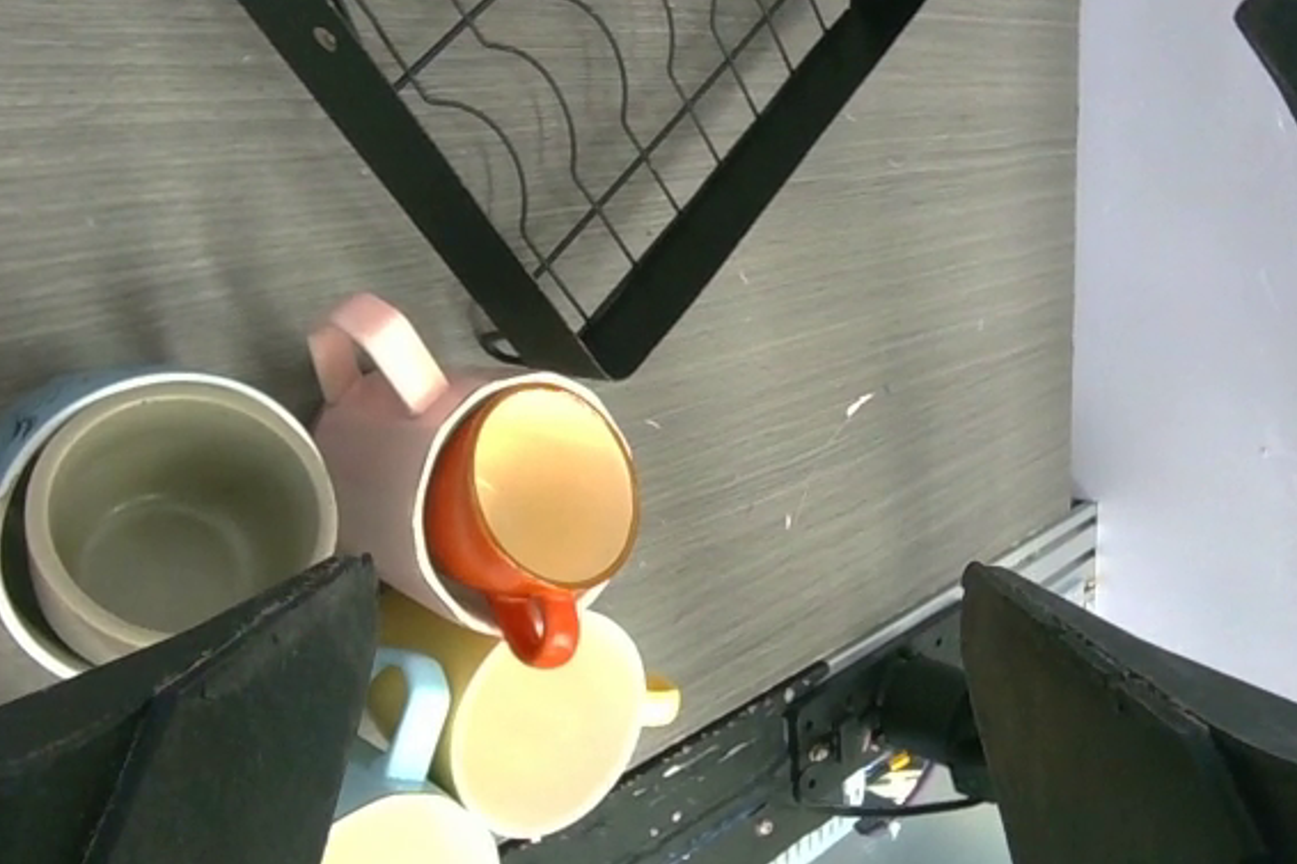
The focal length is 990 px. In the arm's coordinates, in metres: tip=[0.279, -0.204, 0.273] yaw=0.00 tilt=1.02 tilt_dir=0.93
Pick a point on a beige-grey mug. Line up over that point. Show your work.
Beige-grey mug: at (179, 514)
Spot straight below the gripper: (257, 467)
Gap right in the image ≈ -0.016 m
Gap up in the image ≈ -0.013 m
Image right, in the arm's axes = (cos(yaw), sin(yaw)) = (cos(0.00), sin(0.00)) = (1.000, 0.000)
Image up, in the arm's axes = (-sin(yaw), cos(yaw)) = (0.000, 1.000)
Move = gap right · image right + gap up · image up = -0.016 · (1.000, 0.000) + (-0.013) · (0.000, 1.000) = (-0.016, -0.013) m
Target = tip + move = (0.279, -0.204) + (-0.016, -0.013) = (0.263, -0.217) m
Length of the move = √((-0.016)² + (-0.013)²) = 0.021 m
Already lined up (within 0.02 m)? 0.021 ≥ 0.02, so no
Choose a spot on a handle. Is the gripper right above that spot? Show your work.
Handle: at (544, 640)
Spot straight below the gripper: (257, 467)
Gap right in the image ≈ 0.066 m
Gap up in the image ≈ -0.054 m
Image right, in the arm's axes = (cos(yaw), sin(yaw)) = (cos(0.00), sin(0.00)) = (1.000, 0.000)
Image up, in the arm's axes = (-sin(yaw), cos(yaw)) = (0.000, 1.000)
Move = gap right · image right + gap up · image up = 0.066 · (1.000, 0.000) + (-0.054) · (0.000, 1.000) = (0.066, -0.054) m
Target = tip + move = (0.279, -0.204) + (0.066, -0.054) = (0.345, -0.258) m
Length of the move = √(0.066² + (-0.054)²) = 0.085 m
Lined up (within 0.02 m)? 0.085 ≥ 0.02, so no
